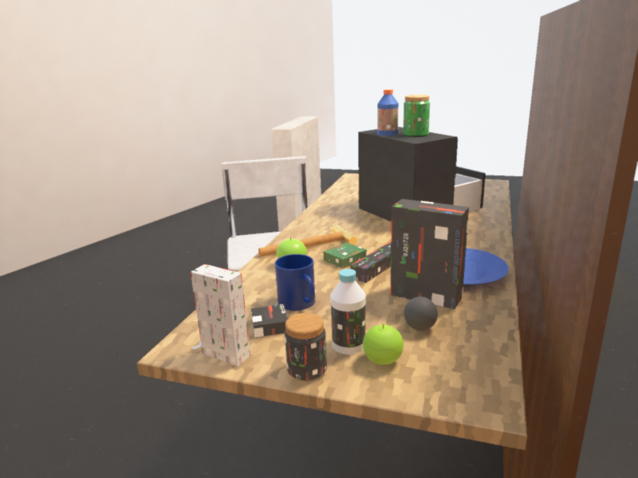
Question: distance the jar seen at <416, 115> and the box seen at <344, 255>
Use millimetres.
Answer: 504 millimeters

Question: distance the surface at <328, 266> and the mug seen at <295, 281>
Use millimetres.
Answer: 248 millimeters

Question: distance the surface at <449, 267> and the surface at <345, 430>
Use millimetres.
Answer: 1107 millimeters

Question: distance the surface at <281, 275> and the surface at <468, 199>
Use millimetres.
Answer: 817 millimeters

Question: distance the surface at <431, 291> and the surface at <457, 287>
Use millimetres.
Answer: 55 millimeters

Question: In this image, which is closer: the jar seen at <416, 115> or the mug seen at <295, 281>?
Answer: The mug

Question: Determine whether the surface at <328, 266> is positioned at a distance of less than 3000 millimeters from the camera. Yes or no?
Answer: Yes

